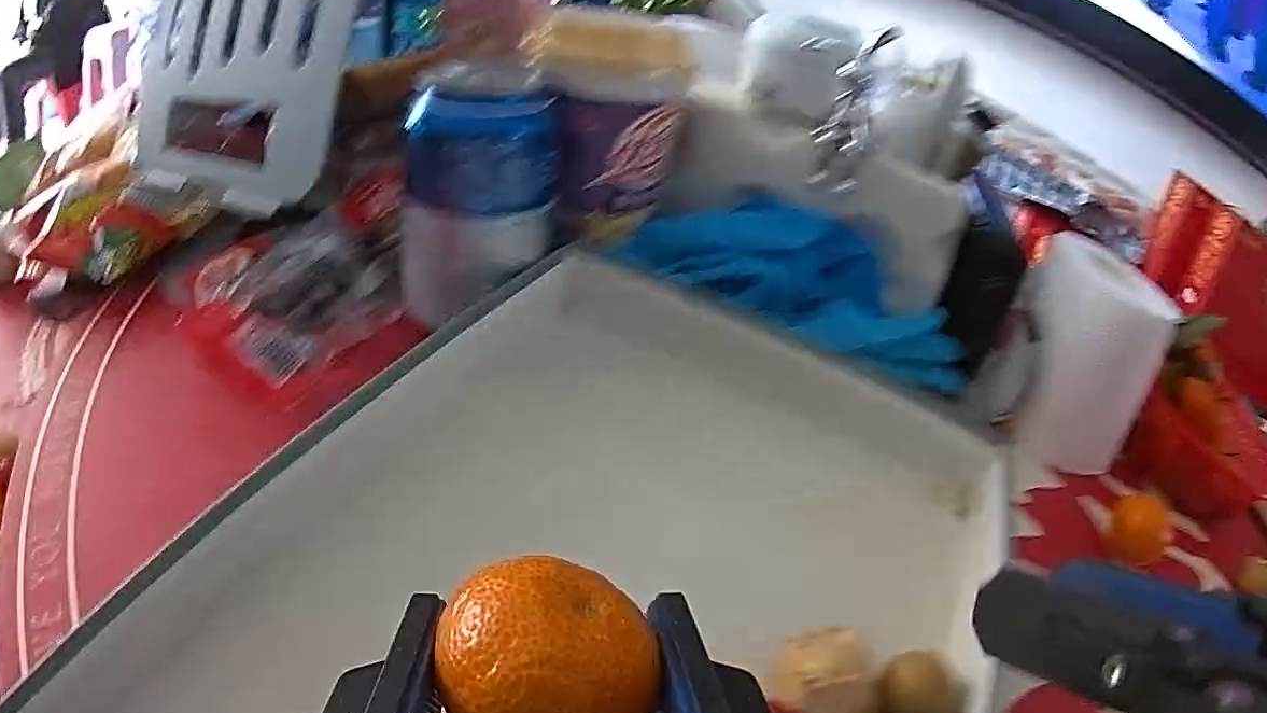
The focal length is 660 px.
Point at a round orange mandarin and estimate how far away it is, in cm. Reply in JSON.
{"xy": [548, 663], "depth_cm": 9.0}
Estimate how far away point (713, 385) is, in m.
0.27
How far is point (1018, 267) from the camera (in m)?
0.25
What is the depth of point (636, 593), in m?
0.20
